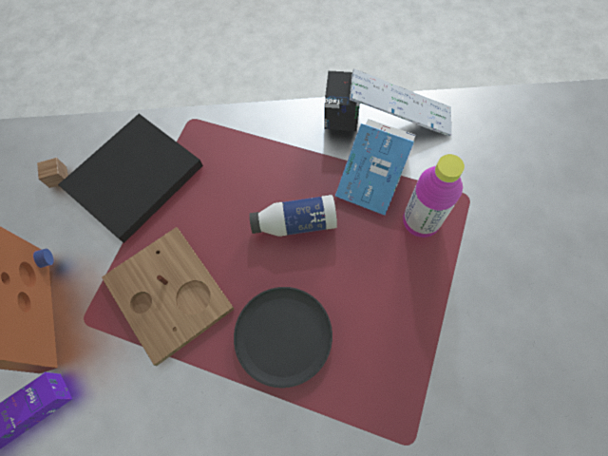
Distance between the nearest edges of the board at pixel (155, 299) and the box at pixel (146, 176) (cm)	3.1 cm
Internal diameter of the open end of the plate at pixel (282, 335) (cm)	12.6 cm
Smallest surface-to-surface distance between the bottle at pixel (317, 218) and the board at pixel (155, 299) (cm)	8.1 cm
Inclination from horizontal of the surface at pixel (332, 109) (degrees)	90 degrees
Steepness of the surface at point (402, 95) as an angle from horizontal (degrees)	24 degrees
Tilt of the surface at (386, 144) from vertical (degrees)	53 degrees
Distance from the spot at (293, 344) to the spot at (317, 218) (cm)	17.1 cm
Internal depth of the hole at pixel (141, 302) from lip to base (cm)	1.0 cm
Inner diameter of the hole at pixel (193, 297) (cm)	4.8 cm
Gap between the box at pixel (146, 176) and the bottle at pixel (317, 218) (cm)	12.4 cm
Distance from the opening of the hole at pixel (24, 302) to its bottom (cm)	0.7 cm
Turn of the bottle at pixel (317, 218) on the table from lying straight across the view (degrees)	8 degrees
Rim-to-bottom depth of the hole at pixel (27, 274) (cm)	0.9 cm
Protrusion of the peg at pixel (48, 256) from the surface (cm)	1.4 cm
